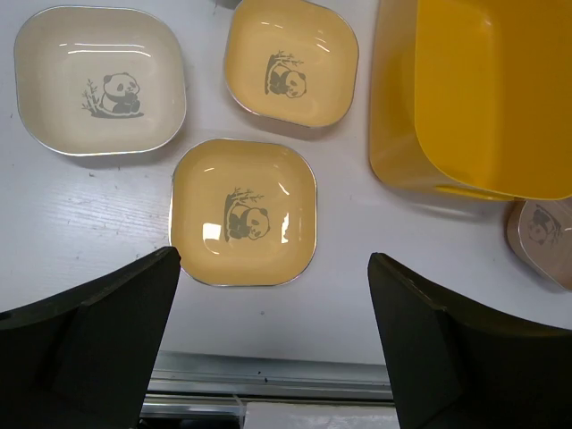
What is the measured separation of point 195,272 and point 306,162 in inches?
6.34

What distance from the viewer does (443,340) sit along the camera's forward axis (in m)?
0.078

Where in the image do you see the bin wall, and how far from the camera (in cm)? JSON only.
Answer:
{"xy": [393, 107], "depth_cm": 34.3}

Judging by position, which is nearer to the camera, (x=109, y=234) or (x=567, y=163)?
(x=109, y=234)

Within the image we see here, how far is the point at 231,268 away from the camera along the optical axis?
1.185 ft

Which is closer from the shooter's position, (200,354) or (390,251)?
(200,354)

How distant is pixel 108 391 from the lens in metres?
0.093

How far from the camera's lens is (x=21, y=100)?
310 millimetres

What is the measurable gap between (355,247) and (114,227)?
25.4cm

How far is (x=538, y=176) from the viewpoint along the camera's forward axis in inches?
15.40

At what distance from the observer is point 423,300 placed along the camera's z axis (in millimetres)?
90

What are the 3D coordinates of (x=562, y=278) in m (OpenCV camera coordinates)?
(0.369, 0.081, 0.463)

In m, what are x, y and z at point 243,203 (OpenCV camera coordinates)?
(-0.045, -0.015, 0.373)

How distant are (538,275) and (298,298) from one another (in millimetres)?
331

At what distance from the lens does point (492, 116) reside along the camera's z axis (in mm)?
462

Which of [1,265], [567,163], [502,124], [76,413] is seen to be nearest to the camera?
[76,413]

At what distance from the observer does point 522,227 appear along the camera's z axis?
0.460 m

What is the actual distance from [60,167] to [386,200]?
13.69 inches
